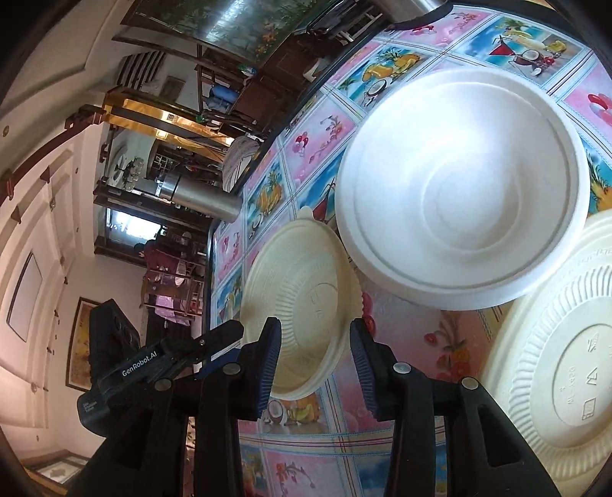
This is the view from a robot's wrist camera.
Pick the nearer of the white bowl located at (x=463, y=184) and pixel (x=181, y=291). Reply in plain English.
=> The white bowl located at (x=463, y=184), by the look of it.
